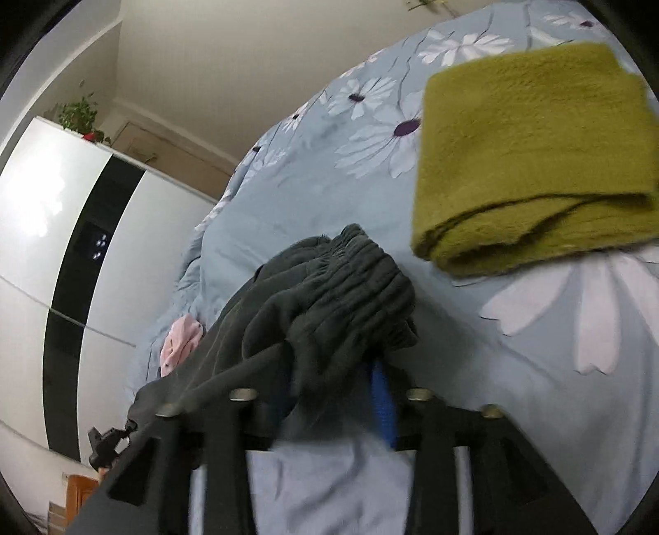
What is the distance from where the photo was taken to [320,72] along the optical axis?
1.325 metres

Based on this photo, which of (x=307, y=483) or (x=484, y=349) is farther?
(x=307, y=483)

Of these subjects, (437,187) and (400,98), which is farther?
(400,98)

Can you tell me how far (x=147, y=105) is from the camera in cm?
172.2

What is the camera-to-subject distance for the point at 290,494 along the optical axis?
0.625 ft

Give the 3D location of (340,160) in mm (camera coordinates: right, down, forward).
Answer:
(20, -198, 378)

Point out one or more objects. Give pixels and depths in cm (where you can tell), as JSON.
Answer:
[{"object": "gathered elastic waistband", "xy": [350, 280], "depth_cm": 11.1}, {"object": "folded olive-green towel", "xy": [531, 165], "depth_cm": 12.0}, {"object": "pink garment", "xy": [181, 342], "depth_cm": 51.0}, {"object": "bedspread", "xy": [536, 391]}]

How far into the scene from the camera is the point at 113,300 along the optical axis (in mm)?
1076

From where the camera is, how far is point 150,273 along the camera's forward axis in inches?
48.67

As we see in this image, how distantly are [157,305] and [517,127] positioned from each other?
165.5 cm

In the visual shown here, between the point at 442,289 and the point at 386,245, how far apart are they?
0.082 m

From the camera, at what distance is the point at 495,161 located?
14.4 centimetres

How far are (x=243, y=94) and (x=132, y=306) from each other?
1.856 m

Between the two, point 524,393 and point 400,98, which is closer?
point 524,393

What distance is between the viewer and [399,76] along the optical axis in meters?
0.351

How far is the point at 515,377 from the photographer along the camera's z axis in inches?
4.88

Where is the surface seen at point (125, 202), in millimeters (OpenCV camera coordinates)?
(-1221, -479, 1104)

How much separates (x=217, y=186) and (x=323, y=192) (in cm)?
288.7
